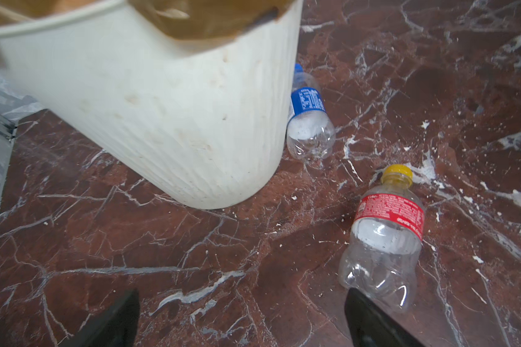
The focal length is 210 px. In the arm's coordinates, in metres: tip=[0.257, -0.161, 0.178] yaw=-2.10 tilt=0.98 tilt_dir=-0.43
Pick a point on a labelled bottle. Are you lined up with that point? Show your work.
Labelled bottle: at (381, 256)
Going straight down, the gripper lands at: (261, 305)
Offset right in the picture ≈ 0.114 m
Offset up in the picture ≈ 0.035 m
Picture right, in the arm's axes = (cos(yaw), sin(yaw)) = (cos(-2.10), sin(-2.10)) = (-0.505, -0.863)
Picture up, in the arm's axes = (-sin(yaw), cos(yaw)) = (0.863, -0.505)
Move = offset right × picture right + offset up × picture up = 0.114 × (-0.505, -0.863) + 0.035 × (0.863, -0.505) = (-0.027, -0.116) m
Goal = tip + move = (0.257, -0.161) + (-0.027, -0.116) = (0.230, -0.277) m
Distance to move = √((-0.027)² + (-0.116)²) = 0.119 m
Lined up (within 0.02 m)? 0.119 ≥ 0.02, so no
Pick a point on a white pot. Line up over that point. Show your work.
White pot: at (181, 106)
Going straight down, the gripper lands at: (261, 305)
Offset right in the picture ≈ -0.032 m
Offset up in the picture ≈ 0.100 m
Picture right, in the arm's axes = (cos(yaw), sin(yaw)) = (cos(-2.10), sin(-2.10)) = (-0.505, -0.863)
Picture up, in the arm's axes = (-sin(yaw), cos(yaw)) = (0.863, -0.505)
Move = offset right × picture right + offset up × picture up = -0.032 × (-0.505, -0.863) + 0.100 × (0.863, -0.505) = (0.102, -0.023) m
Goal = tip + move = (0.257, -0.161) + (0.102, -0.023) = (0.359, -0.184) m
Distance to move = √(0.102² + (-0.023)²) = 0.105 m
Already lined up (within 0.02 m)? 0.105 ≥ 0.02, so no
